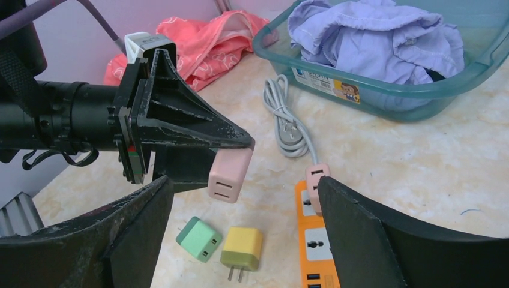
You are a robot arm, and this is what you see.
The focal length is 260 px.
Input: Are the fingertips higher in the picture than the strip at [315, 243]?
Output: Yes.
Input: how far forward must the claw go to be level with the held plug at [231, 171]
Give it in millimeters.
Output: 29 millimeters along the approach axis.
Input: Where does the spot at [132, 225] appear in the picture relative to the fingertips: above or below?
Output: The spot at [132, 225] appears below the fingertips in the picture.
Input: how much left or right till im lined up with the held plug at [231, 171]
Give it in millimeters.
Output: I'd say 13 millimeters to the left.
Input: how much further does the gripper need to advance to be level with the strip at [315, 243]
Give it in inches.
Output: The strip at [315, 243]: 0.7 inches.
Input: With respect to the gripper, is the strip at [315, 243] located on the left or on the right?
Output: I'm going with right.
